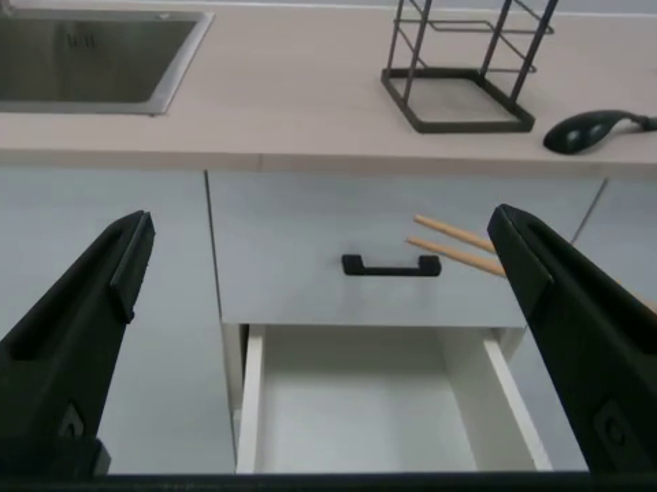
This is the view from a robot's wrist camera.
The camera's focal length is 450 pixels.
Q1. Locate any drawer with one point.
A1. (362, 390)

